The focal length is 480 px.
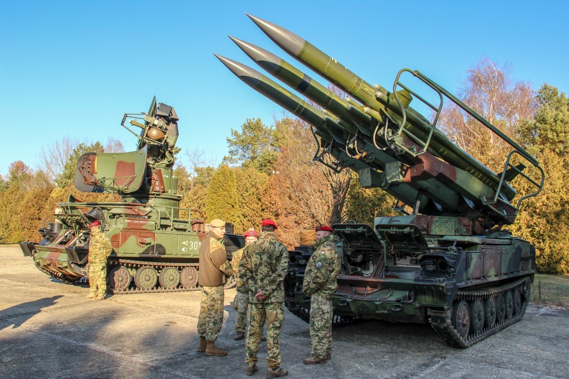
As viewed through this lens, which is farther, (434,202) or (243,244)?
(243,244)

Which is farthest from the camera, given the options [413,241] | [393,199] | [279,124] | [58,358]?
[279,124]

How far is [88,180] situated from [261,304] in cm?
852

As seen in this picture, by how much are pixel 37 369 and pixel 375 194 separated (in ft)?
32.7

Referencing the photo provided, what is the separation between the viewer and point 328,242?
5.61 meters

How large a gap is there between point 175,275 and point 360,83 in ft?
22.1

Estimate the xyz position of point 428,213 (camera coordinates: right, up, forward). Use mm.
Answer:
(2616, -444, 8727)

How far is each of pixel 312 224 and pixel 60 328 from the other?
8290 mm

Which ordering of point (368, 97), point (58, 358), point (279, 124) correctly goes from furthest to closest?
point (279, 124) > point (368, 97) > point (58, 358)

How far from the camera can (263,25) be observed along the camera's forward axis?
7078 mm

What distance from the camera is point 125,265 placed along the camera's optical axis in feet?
35.1

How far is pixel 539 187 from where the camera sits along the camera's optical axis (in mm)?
8961

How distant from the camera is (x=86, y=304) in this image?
29.5 ft

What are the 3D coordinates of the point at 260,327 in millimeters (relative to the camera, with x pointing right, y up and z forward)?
(-245, -1408, 4906)

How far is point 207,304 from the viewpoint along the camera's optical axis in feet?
17.9

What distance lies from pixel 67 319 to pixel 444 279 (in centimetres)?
563

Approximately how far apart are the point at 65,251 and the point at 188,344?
5.88 metres

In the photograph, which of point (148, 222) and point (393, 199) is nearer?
point (148, 222)

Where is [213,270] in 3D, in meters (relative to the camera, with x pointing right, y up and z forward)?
(-0.80, -0.92, 5.45)

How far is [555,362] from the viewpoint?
5.52m

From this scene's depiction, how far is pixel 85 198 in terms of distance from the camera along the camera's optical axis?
29.7 meters

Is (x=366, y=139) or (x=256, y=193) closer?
(x=366, y=139)

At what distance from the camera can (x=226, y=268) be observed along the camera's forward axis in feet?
18.0
